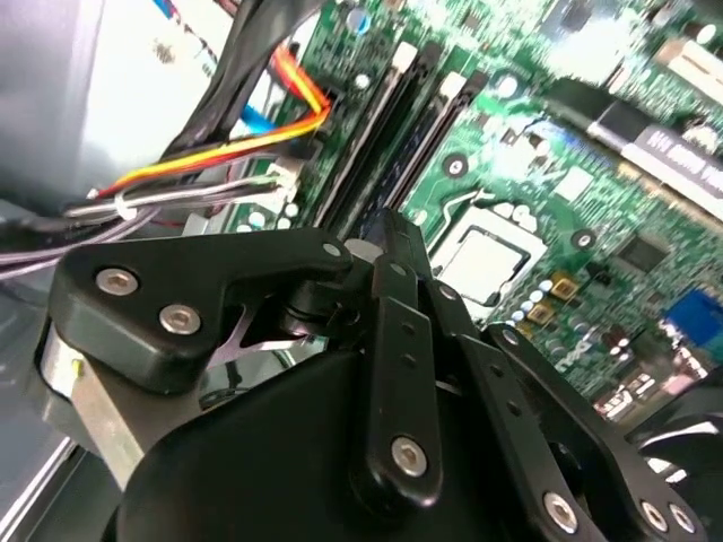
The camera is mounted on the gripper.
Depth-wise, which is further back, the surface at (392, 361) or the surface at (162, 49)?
The surface at (162, 49)
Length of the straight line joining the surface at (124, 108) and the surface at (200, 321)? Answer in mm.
187 millimetres
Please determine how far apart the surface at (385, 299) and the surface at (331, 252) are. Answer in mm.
24 millimetres
